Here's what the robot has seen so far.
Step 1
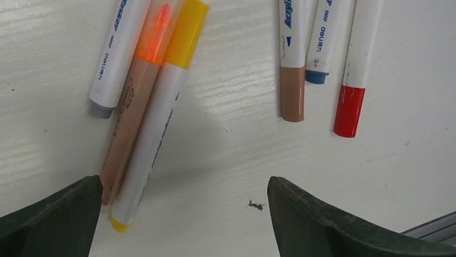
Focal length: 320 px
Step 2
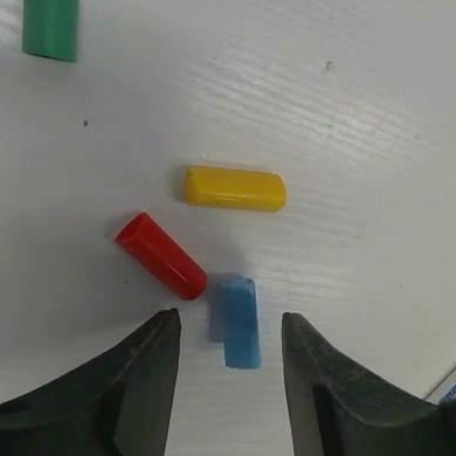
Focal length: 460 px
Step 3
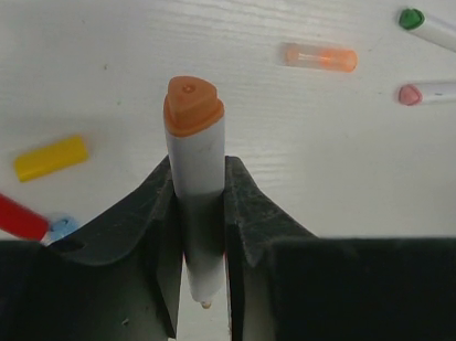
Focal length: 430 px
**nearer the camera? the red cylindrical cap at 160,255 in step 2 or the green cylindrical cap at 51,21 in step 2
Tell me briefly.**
the green cylindrical cap

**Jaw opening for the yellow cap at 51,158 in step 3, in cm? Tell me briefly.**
Just about 1.2 cm.

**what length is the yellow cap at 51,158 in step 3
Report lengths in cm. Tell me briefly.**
About 3.2 cm.

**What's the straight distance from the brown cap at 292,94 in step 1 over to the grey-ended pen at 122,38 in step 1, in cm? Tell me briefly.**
Just about 9.2 cm.

